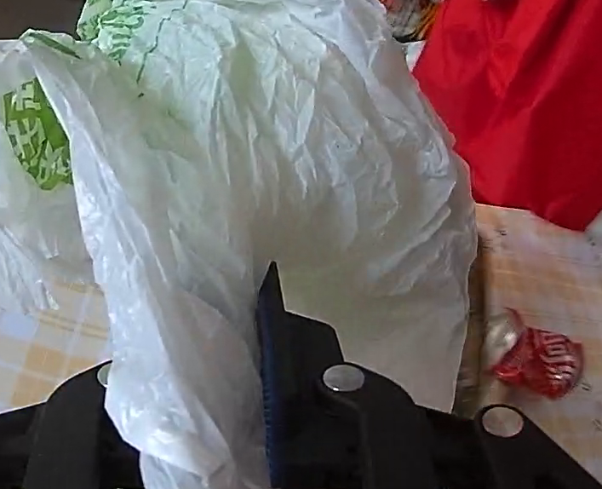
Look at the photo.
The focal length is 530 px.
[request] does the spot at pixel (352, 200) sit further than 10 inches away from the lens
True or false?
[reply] false
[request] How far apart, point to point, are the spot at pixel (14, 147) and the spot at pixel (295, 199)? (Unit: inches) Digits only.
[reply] 2.6
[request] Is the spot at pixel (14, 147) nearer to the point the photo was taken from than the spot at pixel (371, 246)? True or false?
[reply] true
